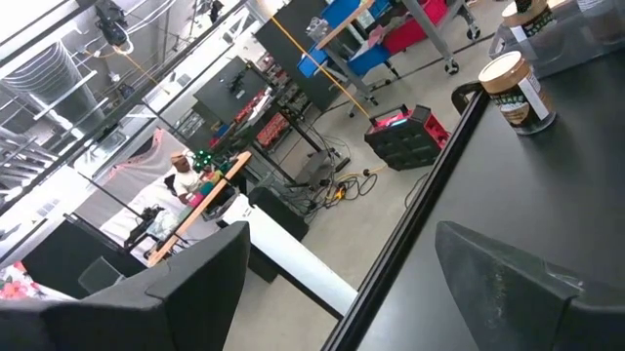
Prompt: Estimate the distance from the camera to pixel (172, 135). Give it in m. Answer in JSON.
Response: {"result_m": 3.63}

Prompt: Estimate how far from the lens pixel (357, 189) is. Give it in m. Answer in JSON.
Response: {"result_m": 2.71}

Prompt: Could you estimate how far pixel (409, 84) is from the camera, in m? Answer in JSON.
Response: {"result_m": 3.50}

Prompt: what is distance of pixel (37, 138) to the camera
Give it in m. Answer in JSON.
Response: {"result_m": 3.44}

